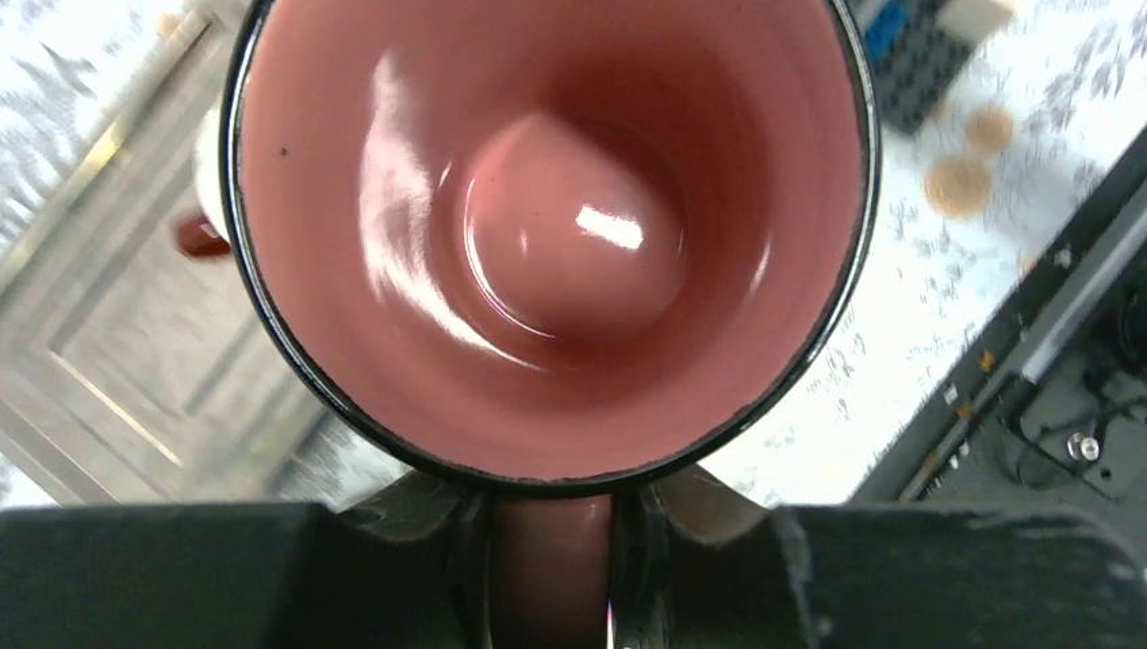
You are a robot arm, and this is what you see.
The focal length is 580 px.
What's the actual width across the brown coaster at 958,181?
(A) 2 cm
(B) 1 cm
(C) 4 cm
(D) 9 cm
(C)

